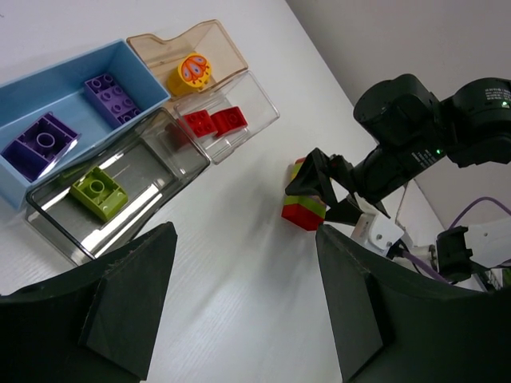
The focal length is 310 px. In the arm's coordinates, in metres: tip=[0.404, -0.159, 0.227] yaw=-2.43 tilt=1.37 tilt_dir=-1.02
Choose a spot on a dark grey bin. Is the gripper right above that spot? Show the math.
Dark grey bin: at (152, 171)
Going straight down, the gripper lands at: (117, 289)
Offset right in the image: about 0.016 m
Offset up in the image: about 0.137 m
Image right, in the arm's axes = (cos(yaw), sin(yaw)) = (cos(-2.43), sin(-2.43)) = (-0.757, -0.653)
Image up, in the arm's axes = (-sin(yaw), cos(yaw)) = (0.653, -0.757)
Move = offset right * image right + offset up * image up = 0.016 * (-0.757, -0.653) + 0.137 * (0.653, -0.757) = (0.077, -0.114) m
Target = tip + move = (0.404, -0.159) + (0.077, -0.114) = (0.481, -0.273) m
Length of the move = sqrt(0.077^2 + (-0.114)^2) = 0.138 m
Lined up (within 0.02 m)? 0.138 >= 0.02, so no
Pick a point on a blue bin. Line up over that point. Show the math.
Blue bin: at (73, 104)
Going straight down, the gripper lands at: (117, 289)
Offset right in the image: about -0.082 m
Offset up in the image: about 0.180 m
Image right, in the arm's axes = (cos(yaw), sin(yaw)) = (cos(-2.43), sin(-2.43)) = (-0.757, -0.653)
Image up, in the arm's axes = (-sin(yaw), cos(yaw)) = (0.653, -0.757)
Move = offset right * image right + offset up * image up = -0.082 * (-0.757, -0.653) + 0.180 * (0.653, -0.757) = (0.180, -0.083) m
Target = tip + move = (0.404, -0.159) + (0.180, -0.083) = (0.584, -0.242) m
Length of the move = sqrt(0.180^2 + (-0.083)^2) = 0.198 m
Lined up already (within 0.02 m)? 0.198 >= 0.02, so no
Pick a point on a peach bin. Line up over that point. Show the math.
Peach bin: at (216, 41)
Going straight down, the gripper lands at: (117, 289)
Offset right in the image: about 0.063 m
Offset up in the image: about 0.346 m
Image right, in the arm's axes = (cos(yaw), sin(yaw)) = (cos(-2.43), sin(-2.43)) = (-0.757, -0.653)
Image up, in the arm's axes = (-sin(yaw), cos(yaw)) = (0.653, -0.757)
Move = offset right * image right + offset up * image up = 0.063 * (-0.757, -0.653) + 0.346 * (0.653, -0.757) = (0.178, -0.303) m
Target = tip + move = (0.404, -0.159) + (0.178, -0.303) = (0.582, -0.462) m
Length of the move = sqrt(0.178^2 + (-0.303)^2) = 0.351 m
Lined up already (within 0.02 m)? 0.351 >= 0.02, so no
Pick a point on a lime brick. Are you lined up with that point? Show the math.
Lime brick: at (98, 192)
Going straight down, the gripper lands at: (117, 289)
Offset right in the image: about -0.040 m
Offset up in the image: about 0.084 m
Image right, in the arm's axes = (cos(yaw), sin(yaw)) = (cos(-2.43), sin(-2.43)) = (-0.757, -0.653)
Image up, in the arm's axes = (-sin(yaw), cos(yaw)) = (0.653, -0.757)
Move = offset right * image right + offset up * image up = -0.040 * (-0.757, -0.653) + 0.084 * (0.653, -0.757) = (0.085, -0.037) m
Target = tip + move = (0.404, -0.159) + (0.085, -0.037) = (0.489, -0.196) m
Length of the move = sqrt(0.085^2 + (-0.037)^2) = 0.093 m
Lined up (within 0.02 m)? 0.093 >= 0.02, so no
